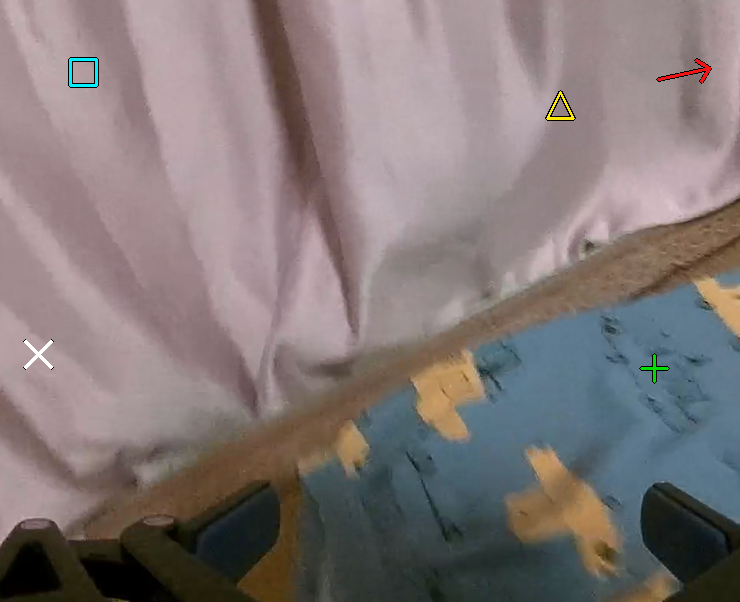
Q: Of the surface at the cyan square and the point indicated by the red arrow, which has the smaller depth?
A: the surface at the cyan square
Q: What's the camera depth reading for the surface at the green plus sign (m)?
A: 0.276 meters
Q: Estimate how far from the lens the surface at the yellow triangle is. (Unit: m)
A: 0.285 meters
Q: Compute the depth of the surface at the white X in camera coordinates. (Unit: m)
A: 0.241 meters
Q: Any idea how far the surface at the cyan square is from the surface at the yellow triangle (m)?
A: 0.241 meters
